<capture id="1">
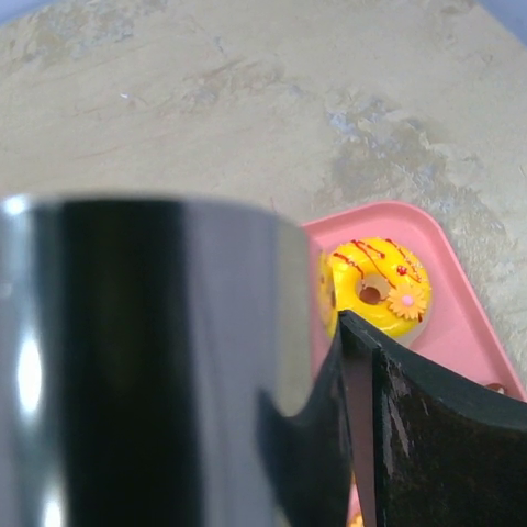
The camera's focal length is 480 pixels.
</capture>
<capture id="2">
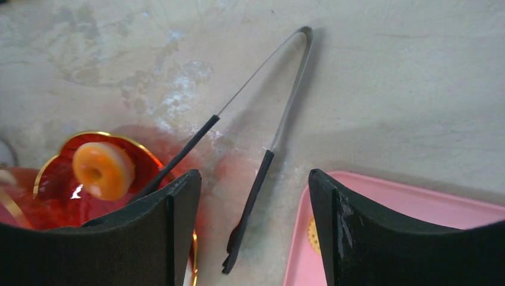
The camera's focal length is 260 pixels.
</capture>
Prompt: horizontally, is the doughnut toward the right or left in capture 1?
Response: right

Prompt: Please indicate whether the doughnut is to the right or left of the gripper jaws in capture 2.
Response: left

